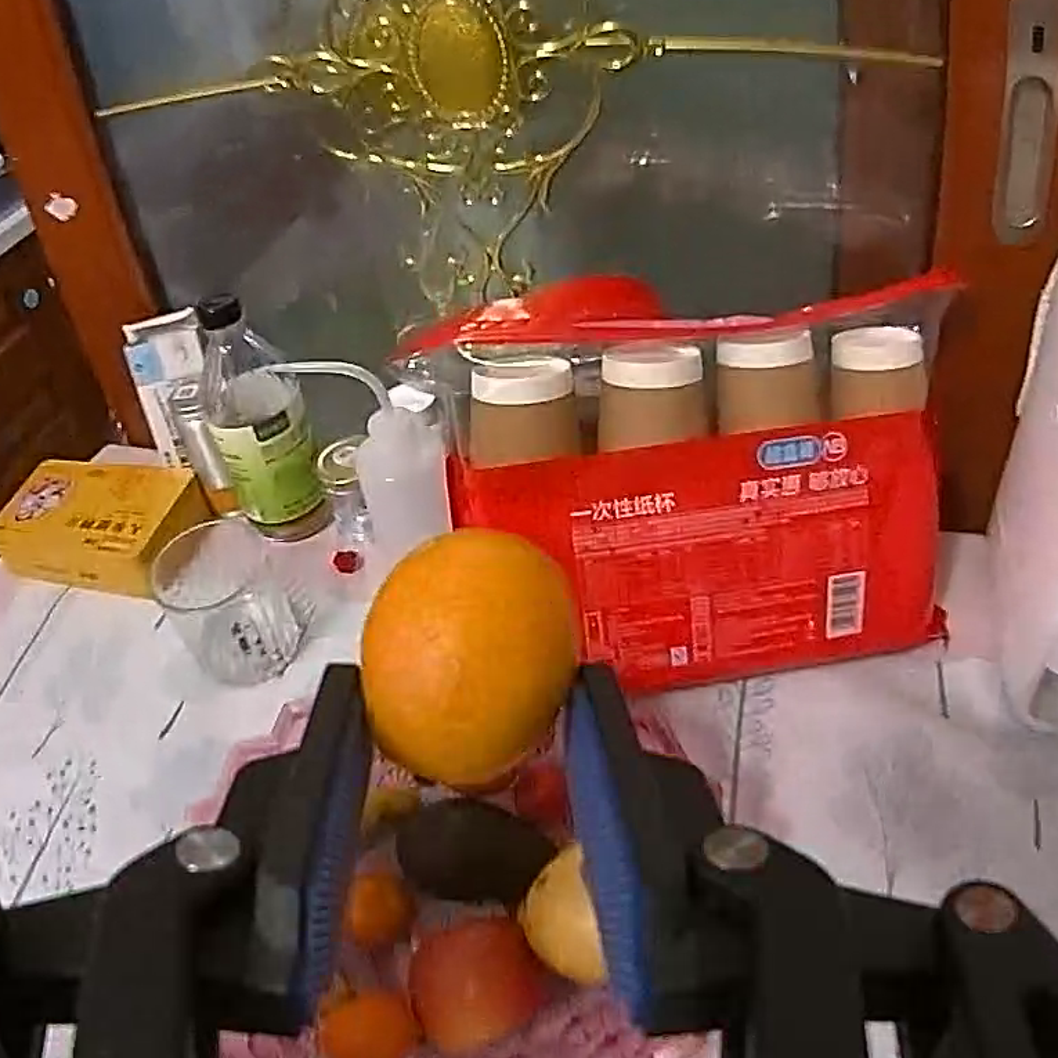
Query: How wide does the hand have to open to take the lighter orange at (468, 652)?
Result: About 1.2 in.
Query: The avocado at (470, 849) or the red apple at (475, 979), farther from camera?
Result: The avocado is the more distant one.
